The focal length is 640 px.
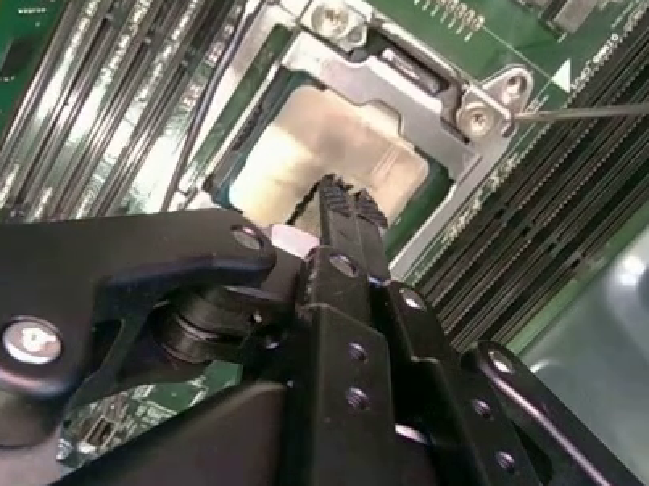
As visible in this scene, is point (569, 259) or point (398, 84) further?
point (569, 259)

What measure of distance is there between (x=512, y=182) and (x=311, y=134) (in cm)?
5.9

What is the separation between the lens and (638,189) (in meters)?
0.186

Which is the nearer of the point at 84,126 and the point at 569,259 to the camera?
the point at 84,126

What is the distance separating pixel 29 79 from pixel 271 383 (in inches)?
4.30

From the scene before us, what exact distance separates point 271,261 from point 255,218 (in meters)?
0.059

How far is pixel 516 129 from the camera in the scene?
174 millimetres

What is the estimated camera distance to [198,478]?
67 mm

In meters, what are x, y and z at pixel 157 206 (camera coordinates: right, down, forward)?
(-0.047, -0.010, 0.176)

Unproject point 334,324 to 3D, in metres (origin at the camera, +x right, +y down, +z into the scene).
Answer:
(0.001, 0.012, 0.097)

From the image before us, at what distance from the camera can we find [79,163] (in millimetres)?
167

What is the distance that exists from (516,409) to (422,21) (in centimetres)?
9.8

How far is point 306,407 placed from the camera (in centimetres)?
7.7

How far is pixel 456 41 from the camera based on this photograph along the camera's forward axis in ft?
0.536

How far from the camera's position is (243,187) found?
0.169 m

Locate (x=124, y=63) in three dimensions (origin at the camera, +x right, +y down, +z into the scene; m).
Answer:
(-0.050, -0.044, 0.157)

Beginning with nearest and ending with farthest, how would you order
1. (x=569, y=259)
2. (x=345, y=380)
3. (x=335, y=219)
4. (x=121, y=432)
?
(x=345, y=380)
(x=335, y=219)
(x=569, y=259)
(x=121, y=432)

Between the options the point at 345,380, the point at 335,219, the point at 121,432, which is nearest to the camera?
the point at 345,380

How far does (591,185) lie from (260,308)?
11.7cm

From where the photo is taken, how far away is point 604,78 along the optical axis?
171 mm

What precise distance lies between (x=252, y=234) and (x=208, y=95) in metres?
0.060

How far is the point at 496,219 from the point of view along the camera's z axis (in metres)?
0.186

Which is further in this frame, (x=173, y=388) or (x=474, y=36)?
(x=173, y=388)
